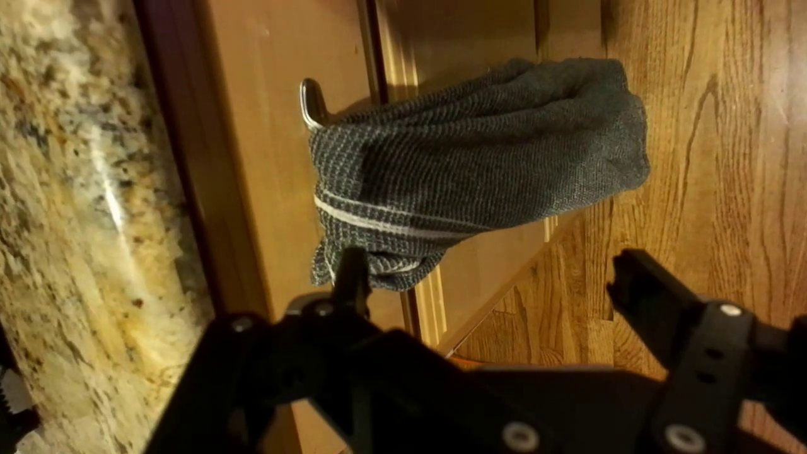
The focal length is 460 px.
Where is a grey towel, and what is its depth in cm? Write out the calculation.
Pixel: (452, 164)
Edge pixels: (442, 90), (489, 230)
Size in the image = sqrt((489 - 442)^2 + (230 - 90)^2) = 148 px
Real size: about 9.7 cm
Distance = focal length * real size / size in the image = 460 * 9.7 / 148 = 30.1 cm
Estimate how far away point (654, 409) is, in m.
0.075
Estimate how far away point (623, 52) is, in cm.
85.9
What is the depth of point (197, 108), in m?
0.201
